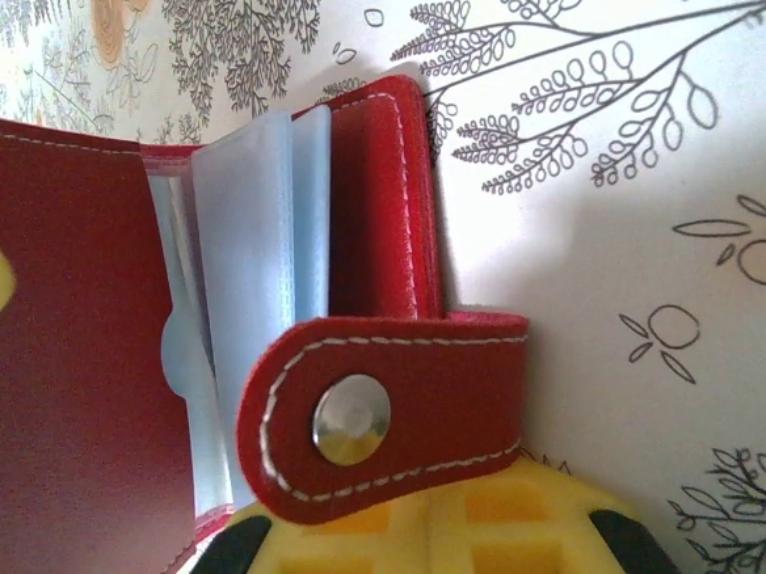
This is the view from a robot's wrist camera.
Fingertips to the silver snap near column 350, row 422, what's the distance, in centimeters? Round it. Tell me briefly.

The silver snap near column 350, row 422 lies roughly 4 centimeters from the fingertips.

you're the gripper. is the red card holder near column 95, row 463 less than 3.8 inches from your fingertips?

Yes

